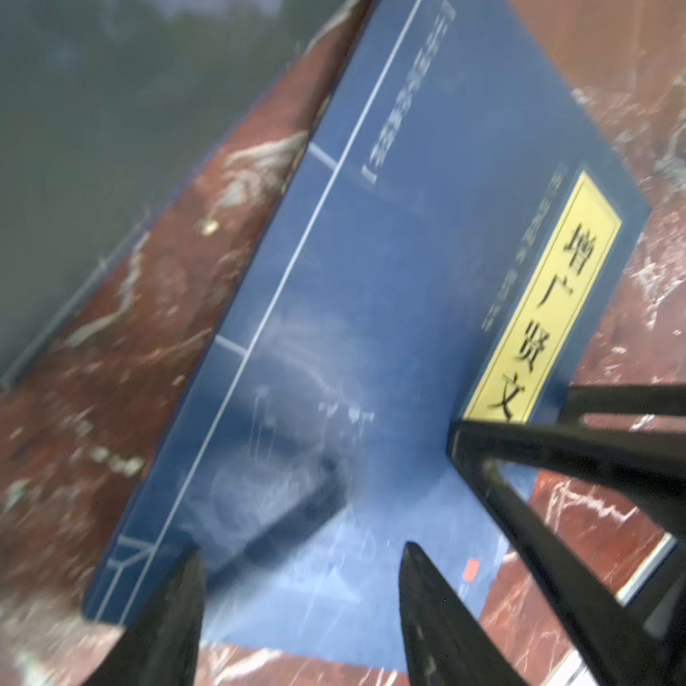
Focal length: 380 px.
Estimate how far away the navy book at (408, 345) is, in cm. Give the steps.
True size ≈ 19.3 cm
Edge pixels: (260, 646), (549, 62)
Size in the image = √((549 − 260)² + (646 − 62)²) = 652 px
Distance = focal length × true size / size in the image = 380 × 19.3 / 652 = 11.2 cm
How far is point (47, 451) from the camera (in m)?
0.089
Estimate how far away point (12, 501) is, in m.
0.088
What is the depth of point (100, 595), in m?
0.096
